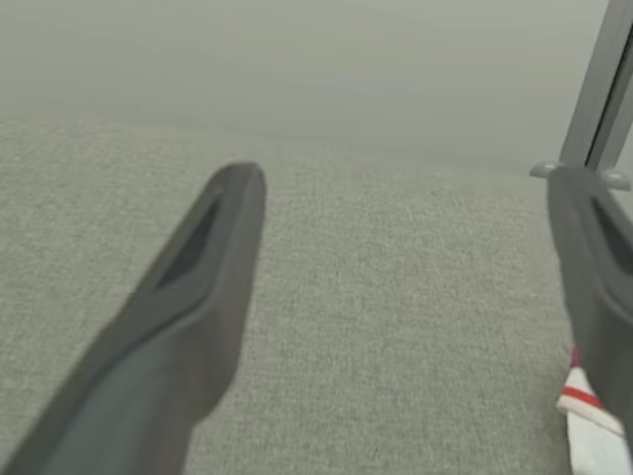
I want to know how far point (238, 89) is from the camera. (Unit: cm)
Depth: 74.0 centimeters.
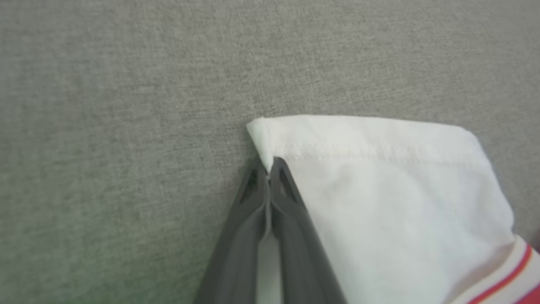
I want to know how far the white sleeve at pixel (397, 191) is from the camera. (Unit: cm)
Depth: 10.5 centimeters.
